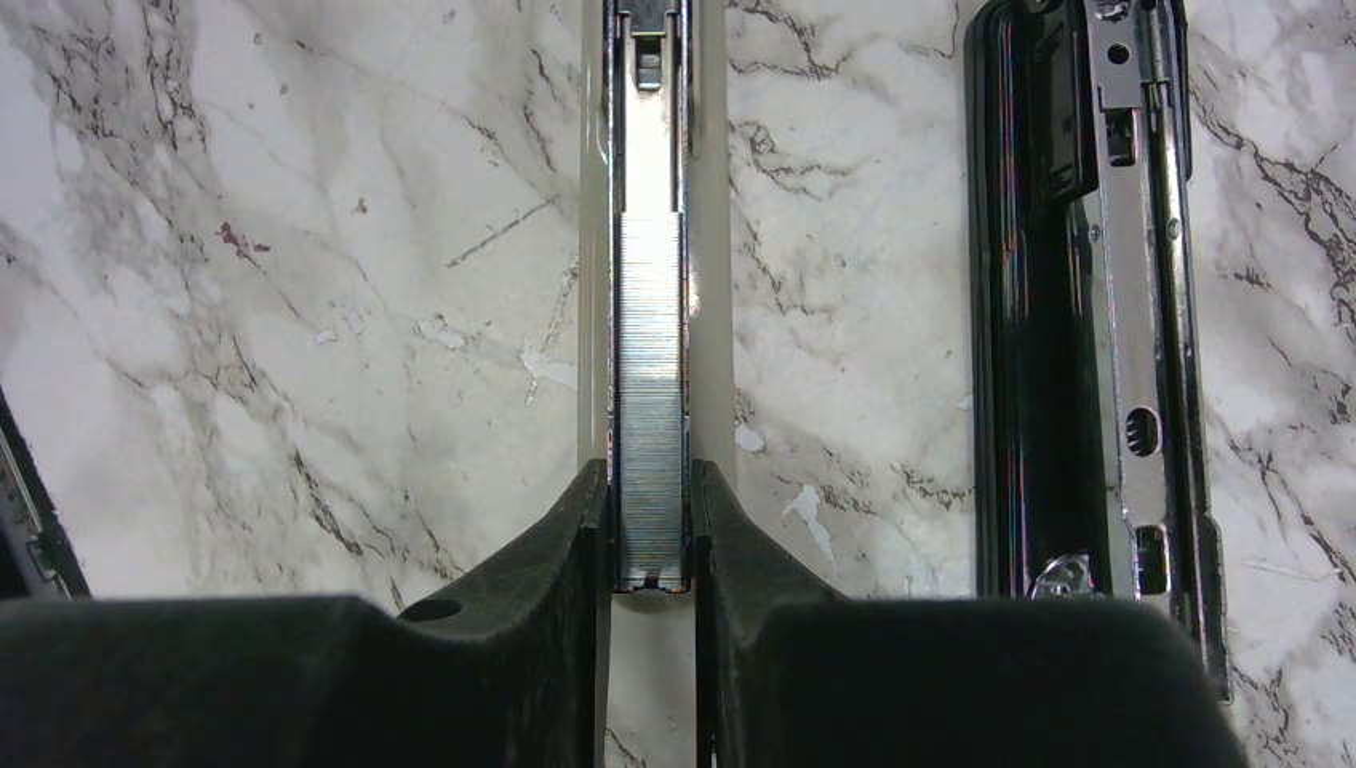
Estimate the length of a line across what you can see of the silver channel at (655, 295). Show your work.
Real size ≈ 1.3 cm
Opposite edges: (616, 295), (683, 295)
Size in the image = 683 − 616 = 67 px
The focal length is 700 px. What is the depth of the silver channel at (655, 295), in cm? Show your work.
Distance = focal length × real size ÷ size in the image = 700 × 1.3 ÷ 67 = 13.6 cm
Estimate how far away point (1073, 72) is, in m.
0.131
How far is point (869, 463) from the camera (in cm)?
16.0
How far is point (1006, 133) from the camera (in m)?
0.147
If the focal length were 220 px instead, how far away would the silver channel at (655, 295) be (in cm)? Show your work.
Distance = focal length × real size ÷ size in the image = 220 × 1.3 ÷ 67 = 4.3 cm
